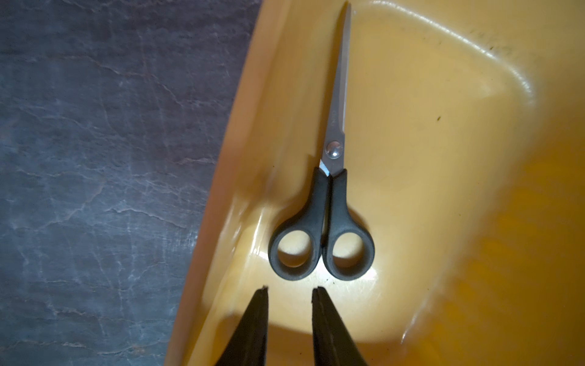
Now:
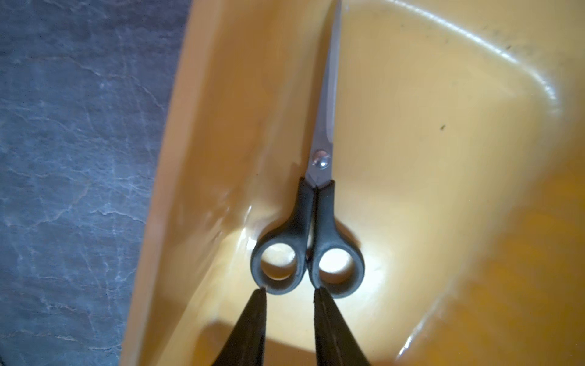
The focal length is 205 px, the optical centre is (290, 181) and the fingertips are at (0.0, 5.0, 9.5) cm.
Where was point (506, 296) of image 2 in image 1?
[498, 267]
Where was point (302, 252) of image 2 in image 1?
[318, 237]
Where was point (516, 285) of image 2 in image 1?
[507, 256]
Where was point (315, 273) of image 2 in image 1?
[329, 257]
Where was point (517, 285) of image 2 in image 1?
[508, 256]
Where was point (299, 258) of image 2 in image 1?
[315, 244]
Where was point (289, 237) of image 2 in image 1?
[305, 224]
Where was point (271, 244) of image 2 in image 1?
[288, 232]
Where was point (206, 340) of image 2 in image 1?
[223, 333]
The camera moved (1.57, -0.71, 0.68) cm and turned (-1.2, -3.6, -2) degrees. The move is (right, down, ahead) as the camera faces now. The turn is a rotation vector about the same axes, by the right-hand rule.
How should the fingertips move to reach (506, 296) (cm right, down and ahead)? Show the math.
Same point in image 1: (498, 267)
Lens distortion: small
With the camera's turn undone = (498, 267) rotated by (1.2, 3.6, 2) degrees = (520, 276)
Parallax in y = 276 - 296 = -20 px
Pixels from centre = 276 - 181 = 95 px
Depth = (focal length · move down - pixels from centre · move ahead) / parallax = (205 · (-0.71) - 95 · 0.68) / (-20) = (-145.55 - 64.6) / (-20) = -210.15 / (-20) = 10.5 cm
Right of the camera ≈ 11.1 cm
Down from the camera ≈ 5.5 cm
From the fingertips = (right, down, depth) - fingertips = (11.1, 5.5, 10.5) - (0.0, 5.0, 9.5) = (11.1, 0.5, 1.0) cm
Between the fingers? no
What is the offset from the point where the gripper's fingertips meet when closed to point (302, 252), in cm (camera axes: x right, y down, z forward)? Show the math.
Same point in image 1: (318, 237)
Lens distortion: small
With the camera's turn undone = (318, 237) rotated by (1.2, 3.6, 2) degrees = (329, 234)
Parallax in x = 329 - 302 = 27 px
Pixels from centre = 329 - 290 = 39 px
Depth = (focal length · move right - pixels from centre · move ahead) / parallax = (205 · 1.57 - 39 · 0.68) / 27 = (321.85 - 26.52) / 27 = 295.33 / 27 = 10.9 cm
Right of the camera ≈ 0.7 cm
Down from the camera ≈ 3.6 cm
From the fingertips = (right, down, depth) - fingertips = (0.7, 3.6, 10.9) - (0.0, 5.0, 9.5) = (0.7, -1.4, 1.4) cm
Between the fingers? no
